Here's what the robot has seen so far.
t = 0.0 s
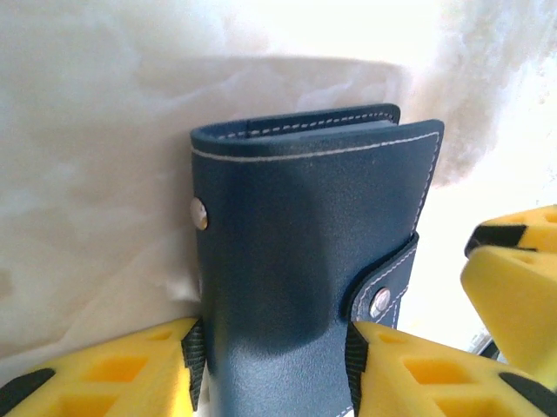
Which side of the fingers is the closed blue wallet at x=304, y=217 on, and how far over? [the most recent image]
Should be 0.006 metres to the right.
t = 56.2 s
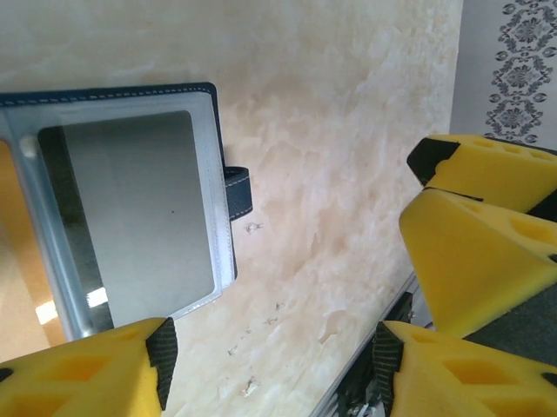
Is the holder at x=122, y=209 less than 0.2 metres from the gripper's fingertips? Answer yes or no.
Yes
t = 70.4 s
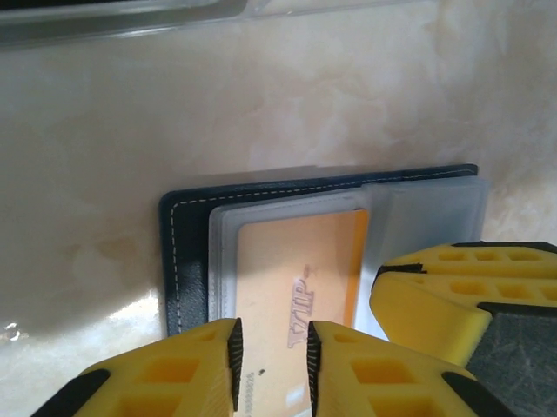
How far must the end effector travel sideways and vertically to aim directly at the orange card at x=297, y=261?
Go 0.007 metres to the right and 0.005 metres up.
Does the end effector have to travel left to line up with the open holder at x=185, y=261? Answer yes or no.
Yes
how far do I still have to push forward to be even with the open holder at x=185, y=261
About 0.017 metres along the axis.
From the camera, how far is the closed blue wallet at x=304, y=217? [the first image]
It's about 0.073 metres away.
